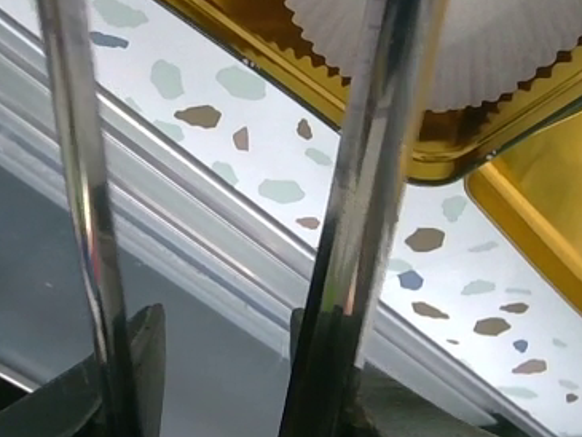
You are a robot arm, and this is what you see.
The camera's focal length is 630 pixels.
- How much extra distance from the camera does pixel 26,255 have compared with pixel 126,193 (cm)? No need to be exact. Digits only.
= 7
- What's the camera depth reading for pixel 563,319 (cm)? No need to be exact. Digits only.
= 30
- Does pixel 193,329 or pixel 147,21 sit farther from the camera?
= pixel 193,329
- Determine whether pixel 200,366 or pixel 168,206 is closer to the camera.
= pixel 168,206
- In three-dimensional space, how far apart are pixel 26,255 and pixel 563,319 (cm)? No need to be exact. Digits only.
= 30
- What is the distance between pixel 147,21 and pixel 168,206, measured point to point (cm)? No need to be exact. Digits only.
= 10
